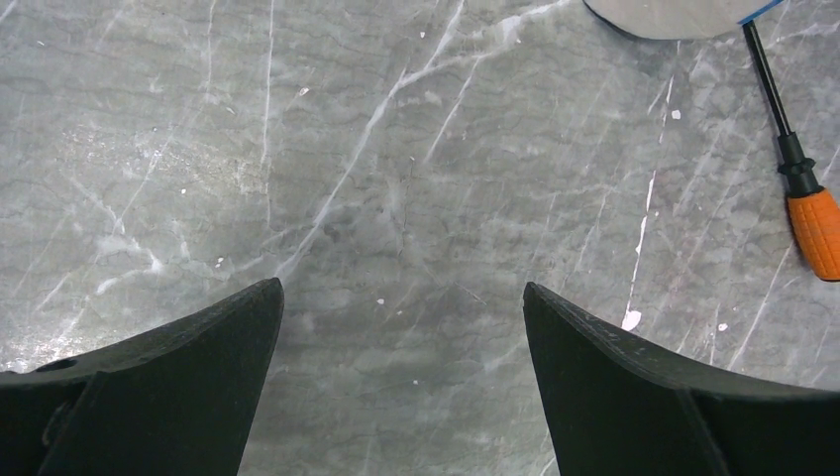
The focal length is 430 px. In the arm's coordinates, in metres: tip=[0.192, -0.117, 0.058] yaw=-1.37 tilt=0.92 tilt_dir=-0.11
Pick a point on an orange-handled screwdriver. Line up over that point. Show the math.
Orange-handled screwdriver: pixel (812, 205)
Where the gripper would land: (363, 275)
Error right in the picture ≈ 0.293 m
Error up in the picture ≈ 0.041 m
Picture right, in the arm's axes = (cos(yaw), sin(yaw)) = (cos(-1.37), sin(-1.37)) = (0.199, -0.980)
Picture up, in the arm's axes = (-sin(yaw), cos(yaw)) = (0.980, 0.199)
Move = error right × picture right + error up × picture up = 0.293 × (0.199, -0.980) + 0.041 × (0.980, 0.199) = (0.098, -0.279) m
Target = tip + move = (0.192, -0.117) + (0.098, -0.279) = (0.290, -0.396) m
Distance to move = √(0.098² + (-0.279)²) = 0.296 m
Already lined up (within 0.02 m)? 0.296 ≥ 0.02, so no
